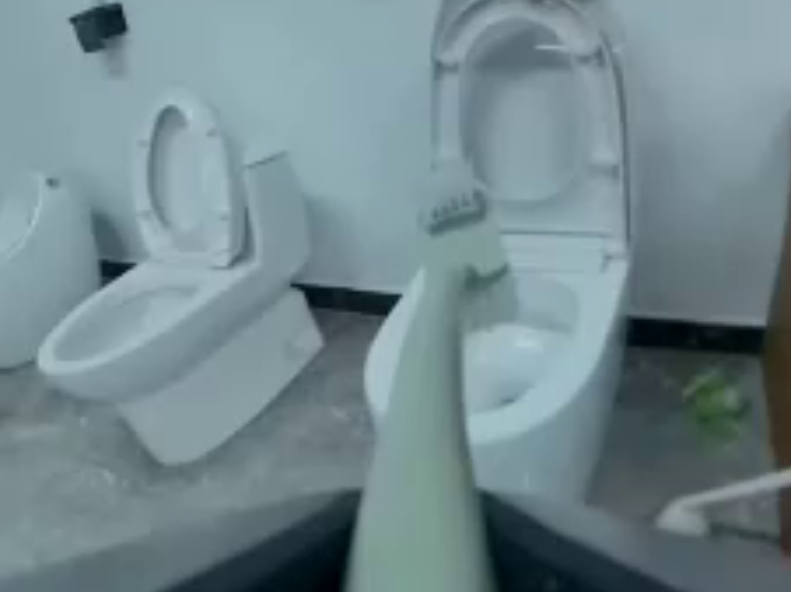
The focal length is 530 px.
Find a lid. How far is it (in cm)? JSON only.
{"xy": [183, 155], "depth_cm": 124.5}
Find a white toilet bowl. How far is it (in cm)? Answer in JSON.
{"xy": [12, 281], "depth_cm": 157.9}
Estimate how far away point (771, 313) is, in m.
1.073
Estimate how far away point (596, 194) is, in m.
0.897
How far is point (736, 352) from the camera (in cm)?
117.9
